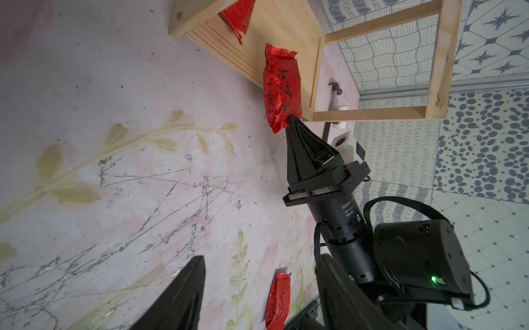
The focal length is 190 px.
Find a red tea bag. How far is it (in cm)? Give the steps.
Location: (281, 79)
Edges: (263, 89), (300, 88)
Size in the image = √((300 − 263)² + (89 − 88)²) = 37 px
Physical size ≈ 4.6 cm
Distance = focal length × physical size ÷ size in the image = 190 × 4.6 ÷ 37 = 23.6 cm
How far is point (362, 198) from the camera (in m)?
0.76
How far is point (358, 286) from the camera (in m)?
0.23
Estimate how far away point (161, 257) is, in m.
0.20
